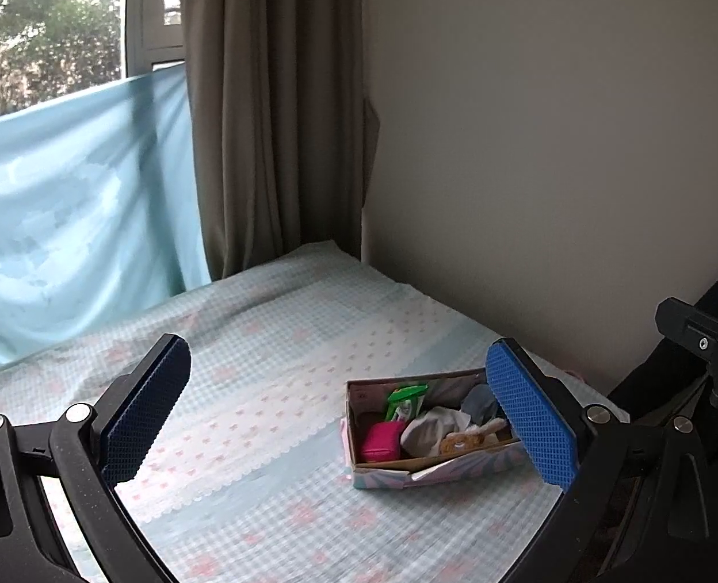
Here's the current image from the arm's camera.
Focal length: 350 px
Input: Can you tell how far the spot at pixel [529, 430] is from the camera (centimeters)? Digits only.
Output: 8.8
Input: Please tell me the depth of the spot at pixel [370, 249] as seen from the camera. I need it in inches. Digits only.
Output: 51.2
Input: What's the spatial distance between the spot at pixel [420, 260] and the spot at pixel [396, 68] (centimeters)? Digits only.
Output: 61.7
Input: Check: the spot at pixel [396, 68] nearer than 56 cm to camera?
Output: no
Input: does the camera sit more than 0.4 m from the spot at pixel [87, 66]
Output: yes
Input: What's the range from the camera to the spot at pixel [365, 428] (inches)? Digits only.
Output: 25.3
